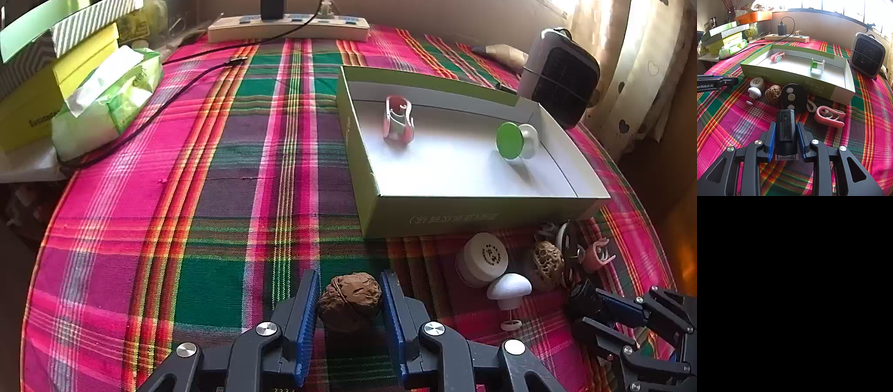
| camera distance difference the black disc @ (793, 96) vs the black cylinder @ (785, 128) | 3.1 cm. |
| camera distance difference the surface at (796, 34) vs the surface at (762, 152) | 35.3 cm. |
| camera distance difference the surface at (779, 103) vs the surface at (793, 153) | 6.1 cm. |
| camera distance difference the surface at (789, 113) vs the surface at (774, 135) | 2.4 cm. |
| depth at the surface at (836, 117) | 12.7 cm. |
